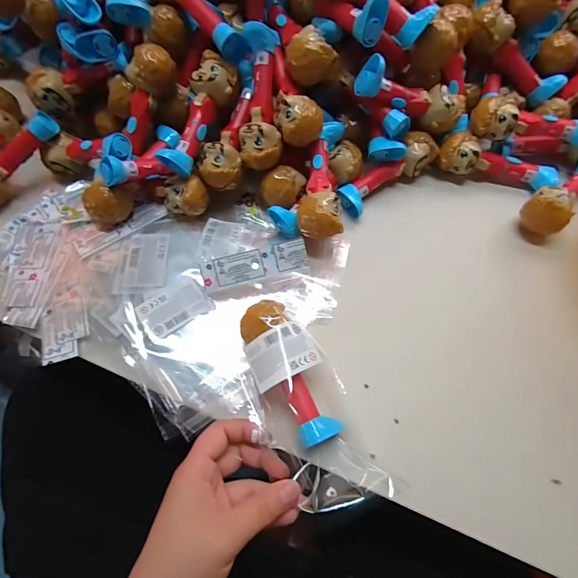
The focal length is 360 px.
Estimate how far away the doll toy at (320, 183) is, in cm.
36.6
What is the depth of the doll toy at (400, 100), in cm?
36.3
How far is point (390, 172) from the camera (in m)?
0.369
